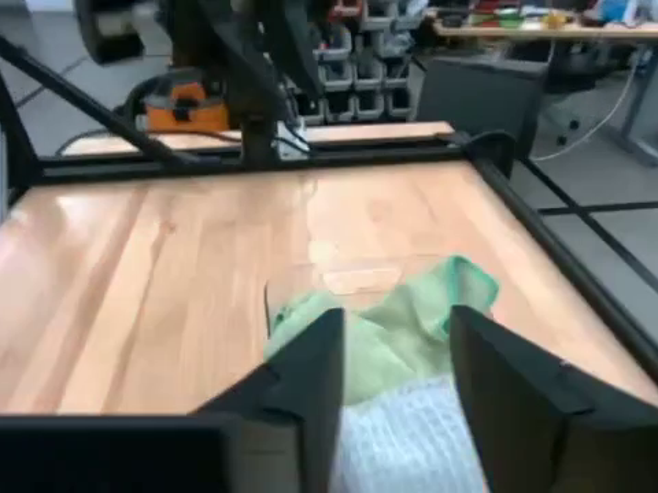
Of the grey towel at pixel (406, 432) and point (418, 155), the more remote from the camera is point (418, 155).
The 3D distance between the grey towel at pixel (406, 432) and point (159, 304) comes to 34 centimeters.
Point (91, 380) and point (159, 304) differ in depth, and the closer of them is point (91, 380).
